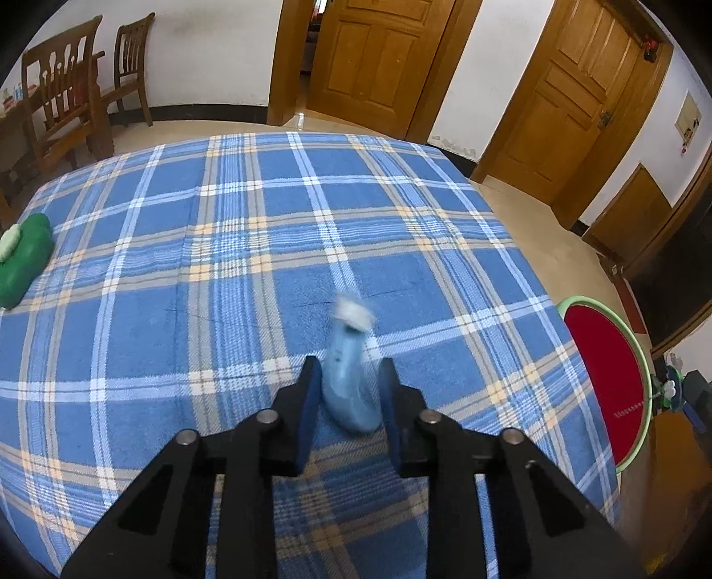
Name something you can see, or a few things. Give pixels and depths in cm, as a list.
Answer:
- blue plaid tablecloth (223,267): 14.8 cm

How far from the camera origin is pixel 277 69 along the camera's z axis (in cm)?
111.3

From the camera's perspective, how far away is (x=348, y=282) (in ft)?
0.526

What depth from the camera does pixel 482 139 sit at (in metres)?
1.294

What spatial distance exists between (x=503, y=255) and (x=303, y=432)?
21.6 cm

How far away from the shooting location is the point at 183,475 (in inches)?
1.88

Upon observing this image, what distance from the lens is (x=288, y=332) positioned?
13.5cm

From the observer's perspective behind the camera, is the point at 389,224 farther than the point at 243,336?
Yes

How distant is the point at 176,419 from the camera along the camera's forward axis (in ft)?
0.319

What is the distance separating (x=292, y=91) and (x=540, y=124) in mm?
1650

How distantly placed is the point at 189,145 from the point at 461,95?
148.7 centimetres

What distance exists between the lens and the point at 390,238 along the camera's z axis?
0.189 metres

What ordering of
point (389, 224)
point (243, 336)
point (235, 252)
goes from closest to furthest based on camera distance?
point (243, 336) < point (235, 252) < point (389, 224)

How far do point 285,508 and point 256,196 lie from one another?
198mm

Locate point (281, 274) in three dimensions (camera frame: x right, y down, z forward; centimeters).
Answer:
(-4.1, -1.2, 15.3)

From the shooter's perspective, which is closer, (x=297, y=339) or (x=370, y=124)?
(x=297, y=339)

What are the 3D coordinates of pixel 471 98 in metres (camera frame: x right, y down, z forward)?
(0.644, -1.069, 1.103)

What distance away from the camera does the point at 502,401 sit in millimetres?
135
